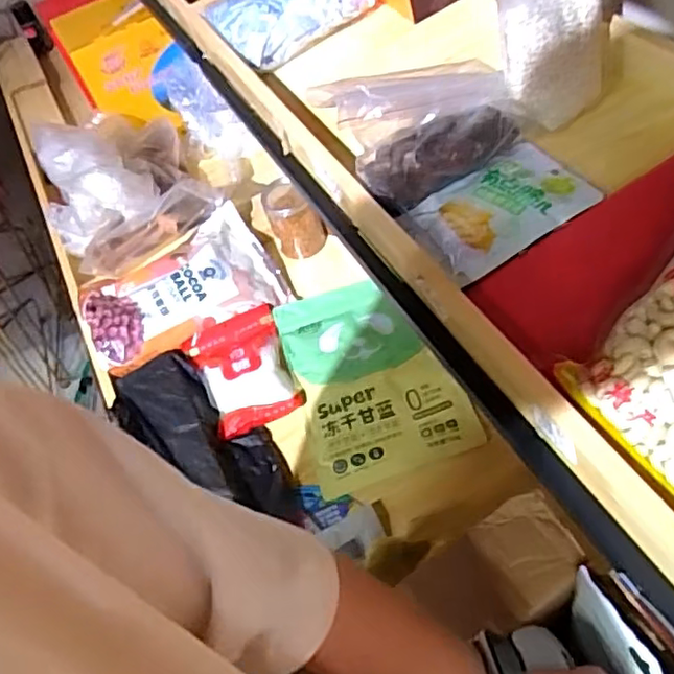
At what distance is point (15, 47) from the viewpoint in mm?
1851

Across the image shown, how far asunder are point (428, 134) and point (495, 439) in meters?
0.450

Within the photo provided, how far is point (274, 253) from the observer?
1147 millimetres

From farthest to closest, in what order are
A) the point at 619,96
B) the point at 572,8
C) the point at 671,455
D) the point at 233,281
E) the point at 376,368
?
the point at 233,281 > the point at 376,368 > the point at 619,96 > the point at 572,8 > the point at 671,455

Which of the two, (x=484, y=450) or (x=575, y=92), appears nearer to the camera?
(x=575, y=92)

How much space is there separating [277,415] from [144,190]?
48.7 cm

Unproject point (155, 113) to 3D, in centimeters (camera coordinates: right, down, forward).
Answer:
(-37.1, -45.7, 132.3)

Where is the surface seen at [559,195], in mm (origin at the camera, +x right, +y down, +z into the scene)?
(193, -123, 560)

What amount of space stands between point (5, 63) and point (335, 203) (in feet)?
5.512

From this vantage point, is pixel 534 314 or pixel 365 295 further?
pixel 365 295

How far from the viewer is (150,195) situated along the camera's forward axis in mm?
1158

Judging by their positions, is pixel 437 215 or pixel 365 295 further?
pixel 365 295

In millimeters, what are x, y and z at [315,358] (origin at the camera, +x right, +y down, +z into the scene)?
(-33, 31, 1002)

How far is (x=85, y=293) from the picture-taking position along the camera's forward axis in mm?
1073

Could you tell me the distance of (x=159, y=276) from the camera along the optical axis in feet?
3.477

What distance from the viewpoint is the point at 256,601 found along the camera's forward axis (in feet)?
1.132

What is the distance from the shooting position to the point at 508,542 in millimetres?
567

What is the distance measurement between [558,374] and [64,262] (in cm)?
101.5

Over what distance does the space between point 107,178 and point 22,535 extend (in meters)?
0.966

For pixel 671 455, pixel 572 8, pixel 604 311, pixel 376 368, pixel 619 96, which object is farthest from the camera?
pixel 376 368

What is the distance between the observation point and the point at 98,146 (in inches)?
43.58

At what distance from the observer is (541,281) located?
0.520m

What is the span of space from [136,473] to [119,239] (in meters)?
0.901
